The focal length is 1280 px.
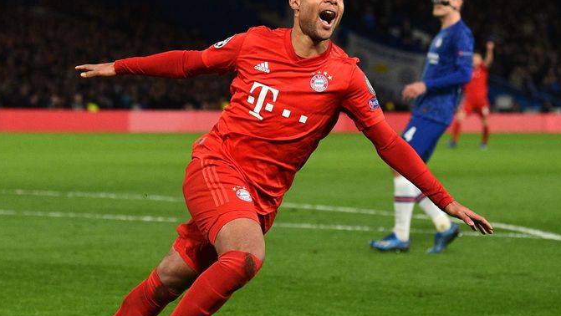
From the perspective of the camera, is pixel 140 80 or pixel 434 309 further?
pixel 140 80

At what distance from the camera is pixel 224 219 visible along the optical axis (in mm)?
5112

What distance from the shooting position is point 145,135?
35.7 meters

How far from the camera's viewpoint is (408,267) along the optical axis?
32.1 ft

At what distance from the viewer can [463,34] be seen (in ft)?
35.3

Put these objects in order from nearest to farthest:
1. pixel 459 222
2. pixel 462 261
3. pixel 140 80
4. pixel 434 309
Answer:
pixel 434 309 → pixel 462 261 → pixel 459 222 → pixel 140 80

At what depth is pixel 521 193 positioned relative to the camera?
16.7 meters

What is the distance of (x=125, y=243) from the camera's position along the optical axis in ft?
36.2

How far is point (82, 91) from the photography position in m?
40.1

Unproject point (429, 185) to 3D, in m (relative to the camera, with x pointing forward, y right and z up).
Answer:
(5.46, 0.64, -0.12)

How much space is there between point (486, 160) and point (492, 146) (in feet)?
19.3

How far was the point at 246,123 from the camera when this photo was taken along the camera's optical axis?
5456 mm

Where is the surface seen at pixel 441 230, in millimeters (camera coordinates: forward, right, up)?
(10628, 1342, -601)

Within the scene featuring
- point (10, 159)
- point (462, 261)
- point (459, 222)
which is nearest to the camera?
point (462, 261)

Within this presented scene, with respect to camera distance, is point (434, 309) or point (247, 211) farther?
point (434, 309)

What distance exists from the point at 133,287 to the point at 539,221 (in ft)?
19.0

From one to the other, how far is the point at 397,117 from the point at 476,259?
2870cm

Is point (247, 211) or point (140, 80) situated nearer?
point (247, 211)

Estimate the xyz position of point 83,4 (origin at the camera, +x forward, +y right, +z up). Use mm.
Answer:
(47172, -7278, 5658)

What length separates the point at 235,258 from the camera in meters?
4.91

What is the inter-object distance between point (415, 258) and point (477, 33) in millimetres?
36807

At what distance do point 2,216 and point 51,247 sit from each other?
265 cm

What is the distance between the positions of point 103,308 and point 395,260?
311cm
